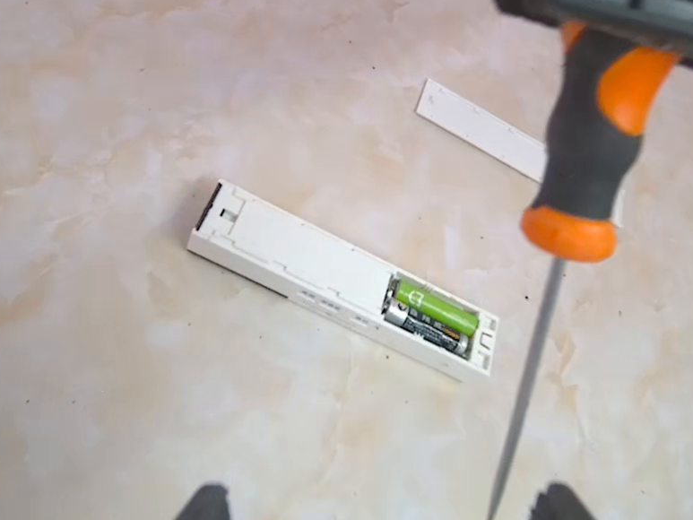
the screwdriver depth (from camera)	4.6 in
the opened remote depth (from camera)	10.8 in
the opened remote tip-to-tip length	5.9 in
